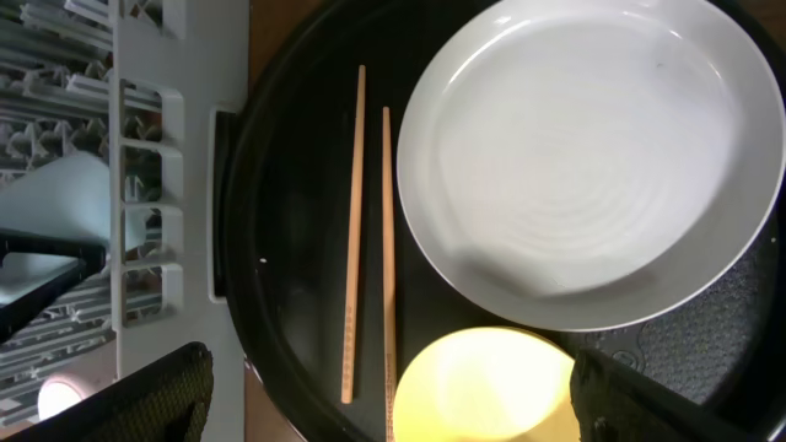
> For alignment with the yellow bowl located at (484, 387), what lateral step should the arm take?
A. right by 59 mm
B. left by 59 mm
A.
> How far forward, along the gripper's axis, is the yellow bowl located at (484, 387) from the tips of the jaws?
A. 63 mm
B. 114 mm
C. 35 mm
B.
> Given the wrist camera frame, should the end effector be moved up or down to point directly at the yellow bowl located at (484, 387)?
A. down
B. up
A.
